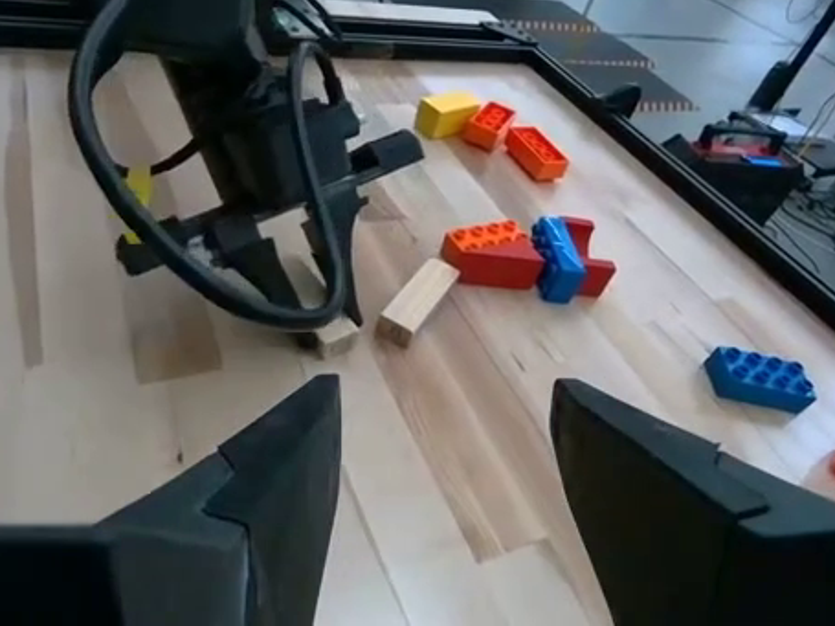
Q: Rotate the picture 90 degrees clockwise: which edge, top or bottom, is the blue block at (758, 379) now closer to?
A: bottom
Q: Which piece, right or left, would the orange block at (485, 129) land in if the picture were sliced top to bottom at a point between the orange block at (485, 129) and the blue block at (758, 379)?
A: left
